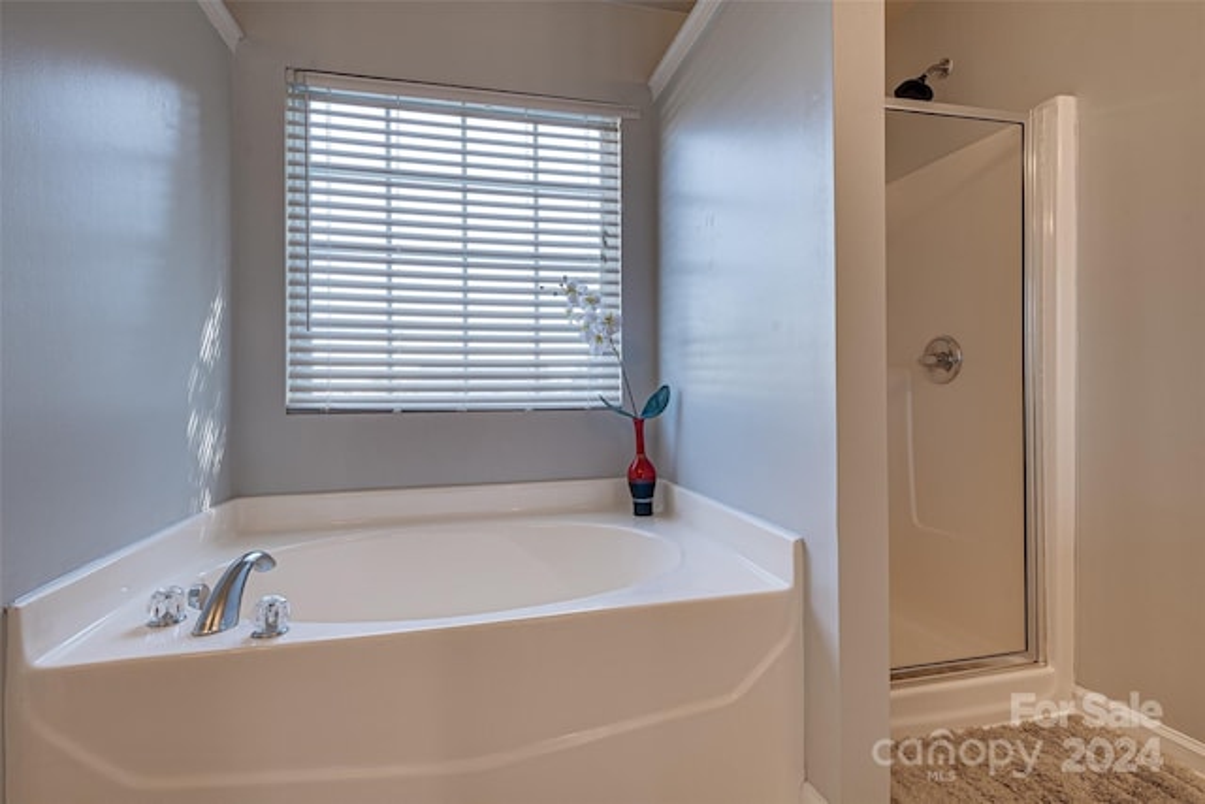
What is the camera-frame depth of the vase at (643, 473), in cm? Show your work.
Edges: (641, 418), (641, 517)
True size across the line of sight ≈ 35.6 cm
Apparent size = 517 − 418 = 99 px
Focal length ≈ 570 px
Depth = focal length × true size ÷ apparent size = 570 × 35.6 ÷ 99 = 205.0 cm
